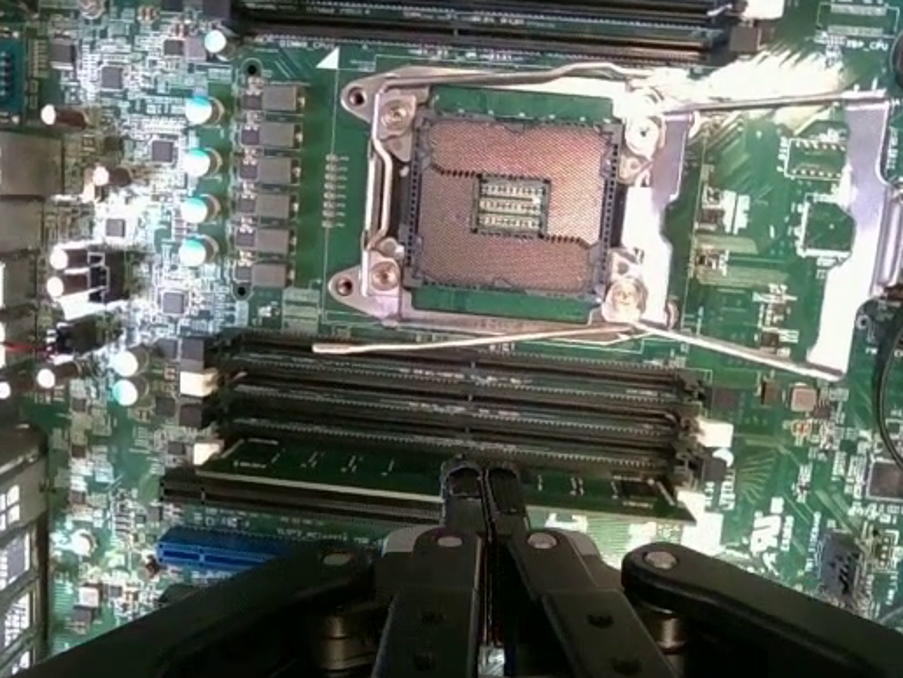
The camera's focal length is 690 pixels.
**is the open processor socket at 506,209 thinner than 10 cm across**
Yes.

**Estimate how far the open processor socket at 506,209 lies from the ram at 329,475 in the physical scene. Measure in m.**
Roughly 0.090 m.

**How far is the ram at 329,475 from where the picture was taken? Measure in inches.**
Roughly 7.4 in.

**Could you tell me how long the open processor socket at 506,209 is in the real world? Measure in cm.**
Roughly 13.1 cm.

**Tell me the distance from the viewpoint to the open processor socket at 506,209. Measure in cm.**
Roughly 20.2 cm.

